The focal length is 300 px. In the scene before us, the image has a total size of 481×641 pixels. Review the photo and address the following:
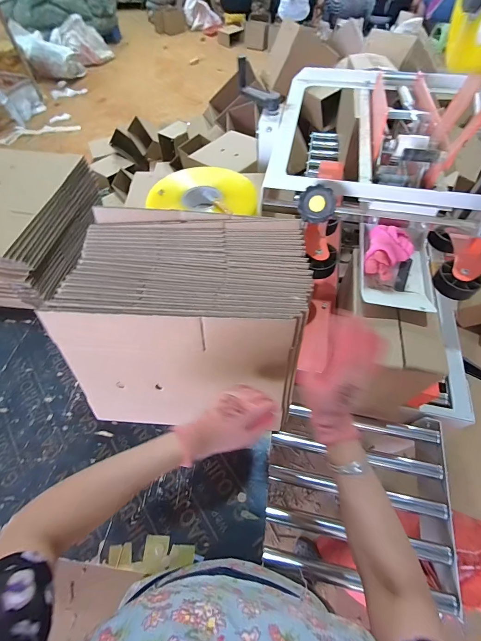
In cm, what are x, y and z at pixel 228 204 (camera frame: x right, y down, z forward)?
(-2.6, -26.1, 67.9)

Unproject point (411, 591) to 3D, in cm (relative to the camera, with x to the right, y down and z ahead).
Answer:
(19.4, 30.7, 34.3)

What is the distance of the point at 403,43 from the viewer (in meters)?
1.445

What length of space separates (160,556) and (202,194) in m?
0.741

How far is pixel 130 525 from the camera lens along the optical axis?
0.587 m

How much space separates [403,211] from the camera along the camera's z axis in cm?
58.8

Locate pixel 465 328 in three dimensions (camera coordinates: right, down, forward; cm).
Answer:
(163.2, 5.5, 220.1)

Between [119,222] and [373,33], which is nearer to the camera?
[119,222]

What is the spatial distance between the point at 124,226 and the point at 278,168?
13.53 inches

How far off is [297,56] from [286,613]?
6.694 ft

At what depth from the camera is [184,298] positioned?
48.1 centimetres

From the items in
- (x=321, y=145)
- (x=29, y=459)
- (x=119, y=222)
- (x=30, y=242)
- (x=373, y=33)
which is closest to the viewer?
(x=119, y=222)

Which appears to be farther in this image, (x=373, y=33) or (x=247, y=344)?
(x=373, y=33)

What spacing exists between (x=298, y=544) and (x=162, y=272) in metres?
1.431

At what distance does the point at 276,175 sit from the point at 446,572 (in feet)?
2.938

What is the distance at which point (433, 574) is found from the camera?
0.680 meters

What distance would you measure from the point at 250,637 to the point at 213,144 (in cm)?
147.4

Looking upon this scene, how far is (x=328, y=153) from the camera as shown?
1323 mm

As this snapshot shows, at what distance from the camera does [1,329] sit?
0.808m

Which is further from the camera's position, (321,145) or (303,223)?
(321,145)

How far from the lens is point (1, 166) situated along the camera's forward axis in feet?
2.762

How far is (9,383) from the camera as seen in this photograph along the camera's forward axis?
2.406 ft

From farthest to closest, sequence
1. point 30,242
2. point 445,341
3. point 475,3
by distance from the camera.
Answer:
point 445,341, point 30,242, point 475,3
